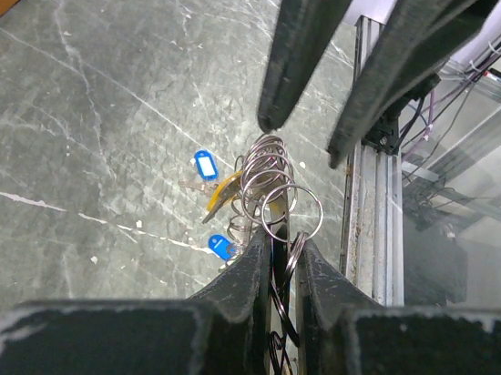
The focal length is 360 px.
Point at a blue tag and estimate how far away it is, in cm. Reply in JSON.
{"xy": [219, 243], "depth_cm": 43.0}
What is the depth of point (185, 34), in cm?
58.8
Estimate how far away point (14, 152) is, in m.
0.399
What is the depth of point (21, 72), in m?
0.450
